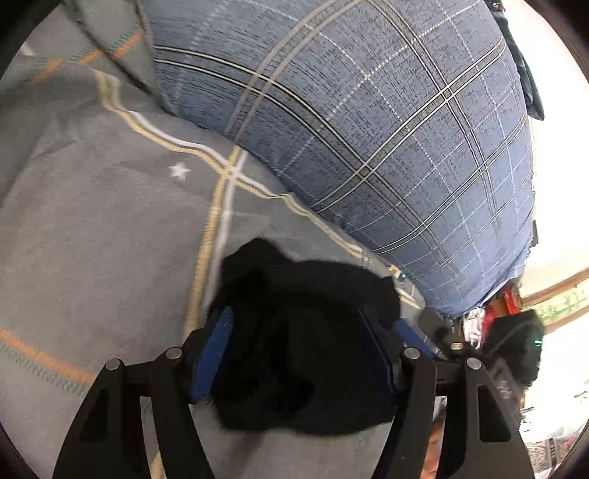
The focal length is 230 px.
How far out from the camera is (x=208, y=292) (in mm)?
153

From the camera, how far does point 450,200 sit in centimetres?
28.5

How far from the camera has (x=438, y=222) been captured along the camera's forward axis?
1.034ft

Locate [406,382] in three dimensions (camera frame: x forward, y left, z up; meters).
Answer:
(0.063, -0.040, -0.048)

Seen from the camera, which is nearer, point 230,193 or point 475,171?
point 230,193

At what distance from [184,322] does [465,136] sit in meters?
0.367

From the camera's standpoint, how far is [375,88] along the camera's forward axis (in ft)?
0.574

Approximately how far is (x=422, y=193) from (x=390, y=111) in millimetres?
131

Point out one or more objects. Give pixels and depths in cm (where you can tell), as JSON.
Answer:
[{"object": "large blue plaid pillow", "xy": [368, 129], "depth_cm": 20.9}, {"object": "black pants", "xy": [302, 354]}, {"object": "grey patterned bedsheet", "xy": [92, 239]}]

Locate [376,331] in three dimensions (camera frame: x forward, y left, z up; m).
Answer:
(0.090, -0.036, -0.037)

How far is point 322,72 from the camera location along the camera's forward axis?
163 millimetres

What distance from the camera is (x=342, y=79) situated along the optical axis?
0.169m

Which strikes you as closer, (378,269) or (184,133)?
(184,133)

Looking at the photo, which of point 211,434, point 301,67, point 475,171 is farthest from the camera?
point 475,171

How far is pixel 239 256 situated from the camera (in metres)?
0.172

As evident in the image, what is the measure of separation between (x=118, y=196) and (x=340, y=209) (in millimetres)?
262

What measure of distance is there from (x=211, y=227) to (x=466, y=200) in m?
0.371

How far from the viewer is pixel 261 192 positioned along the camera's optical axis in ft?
0.749
